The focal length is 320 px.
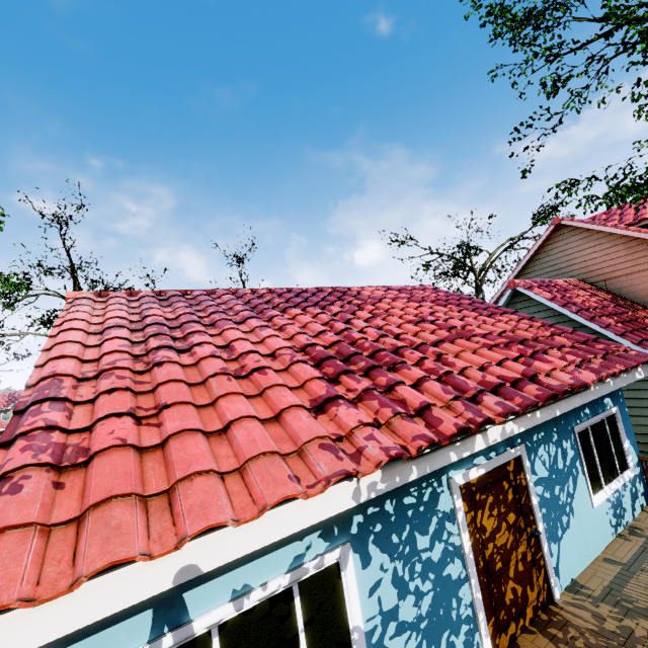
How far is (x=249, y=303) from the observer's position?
7.38 m

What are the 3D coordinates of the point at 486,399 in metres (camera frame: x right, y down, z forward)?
(2.14, 0.99, 4.26)

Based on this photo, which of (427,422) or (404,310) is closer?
(427,422)

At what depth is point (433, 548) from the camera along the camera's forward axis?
3.90 meters

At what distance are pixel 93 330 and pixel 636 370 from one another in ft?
32.0

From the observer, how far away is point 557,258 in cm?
1509

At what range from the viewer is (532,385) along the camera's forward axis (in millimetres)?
4770

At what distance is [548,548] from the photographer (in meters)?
4.88

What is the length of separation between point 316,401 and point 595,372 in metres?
5.20

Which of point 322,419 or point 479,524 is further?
point 479,524

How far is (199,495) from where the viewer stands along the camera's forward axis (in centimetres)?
237

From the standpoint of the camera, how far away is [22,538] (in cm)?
198

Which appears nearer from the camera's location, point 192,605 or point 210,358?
point 192,605

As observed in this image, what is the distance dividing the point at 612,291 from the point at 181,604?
17.4 metres

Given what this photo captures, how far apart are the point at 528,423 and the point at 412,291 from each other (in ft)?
22.6

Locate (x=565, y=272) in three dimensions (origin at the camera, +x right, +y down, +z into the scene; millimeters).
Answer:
(11075, -2345, 14859)

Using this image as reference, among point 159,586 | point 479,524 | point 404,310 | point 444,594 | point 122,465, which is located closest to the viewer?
point 159,586

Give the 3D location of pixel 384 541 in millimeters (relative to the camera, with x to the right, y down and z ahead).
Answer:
(667, 2406, 3590)

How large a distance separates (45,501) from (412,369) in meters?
4.16

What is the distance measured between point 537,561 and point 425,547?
2.31 metres

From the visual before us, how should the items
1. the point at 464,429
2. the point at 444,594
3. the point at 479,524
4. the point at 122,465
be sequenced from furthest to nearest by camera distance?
1. the point at 479,524
2. the point at 444,594
3. the point at 464,429
4. the point at 122,465

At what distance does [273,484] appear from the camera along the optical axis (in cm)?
254

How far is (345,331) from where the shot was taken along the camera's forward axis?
6.07 metres
